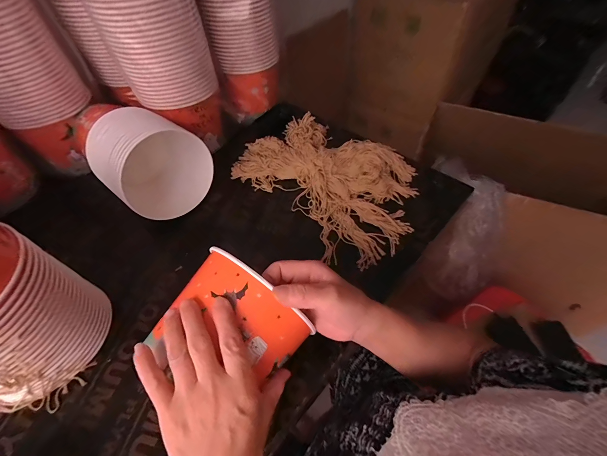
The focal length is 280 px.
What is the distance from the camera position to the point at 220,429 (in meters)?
0.223

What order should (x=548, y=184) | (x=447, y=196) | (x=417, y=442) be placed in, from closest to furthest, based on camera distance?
(x=417, y=442)
(x=447, y=196)
(x=548, y=184)

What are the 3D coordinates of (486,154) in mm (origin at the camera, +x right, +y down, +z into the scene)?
(797, -318, 1218)

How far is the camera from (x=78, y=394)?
361 millimetres

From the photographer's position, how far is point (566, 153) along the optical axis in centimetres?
106.4

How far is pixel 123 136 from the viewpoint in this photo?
46.9cm

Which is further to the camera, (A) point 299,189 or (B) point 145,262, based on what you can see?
(A) point 299,189

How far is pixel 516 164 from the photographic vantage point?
123.2cm

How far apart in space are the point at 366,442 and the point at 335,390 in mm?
332

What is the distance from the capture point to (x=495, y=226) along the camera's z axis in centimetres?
71.1

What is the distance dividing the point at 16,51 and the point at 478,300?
46.17 inches

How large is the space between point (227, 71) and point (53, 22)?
0.302m

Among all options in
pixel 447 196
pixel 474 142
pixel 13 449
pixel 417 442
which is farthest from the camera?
pixel 474 142

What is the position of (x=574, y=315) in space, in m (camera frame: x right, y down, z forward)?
(0.758, 0.245, 0.785)

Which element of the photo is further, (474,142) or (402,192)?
(474,142)

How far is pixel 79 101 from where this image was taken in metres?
0.556

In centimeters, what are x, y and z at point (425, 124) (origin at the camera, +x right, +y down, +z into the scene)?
(52.8, -44.7, 121.1)

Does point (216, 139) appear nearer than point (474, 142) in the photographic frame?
Yes

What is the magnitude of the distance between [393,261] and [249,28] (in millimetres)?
677

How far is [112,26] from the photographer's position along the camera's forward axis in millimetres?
437

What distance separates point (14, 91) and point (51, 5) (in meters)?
0.169

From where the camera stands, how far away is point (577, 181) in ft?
4.137

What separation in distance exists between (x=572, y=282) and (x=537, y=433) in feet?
2.543
